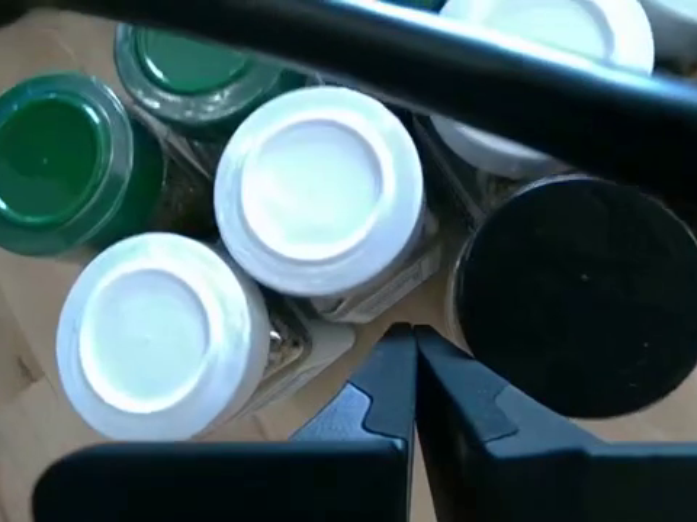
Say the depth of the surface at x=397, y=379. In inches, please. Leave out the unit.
3.0
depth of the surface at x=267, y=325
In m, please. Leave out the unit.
0.104
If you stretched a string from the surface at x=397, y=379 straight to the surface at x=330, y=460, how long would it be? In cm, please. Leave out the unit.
4.3
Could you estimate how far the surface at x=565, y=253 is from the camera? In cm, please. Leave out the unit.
7.9
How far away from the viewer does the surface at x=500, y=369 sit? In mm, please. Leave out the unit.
83
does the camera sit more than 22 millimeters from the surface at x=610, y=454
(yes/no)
yes
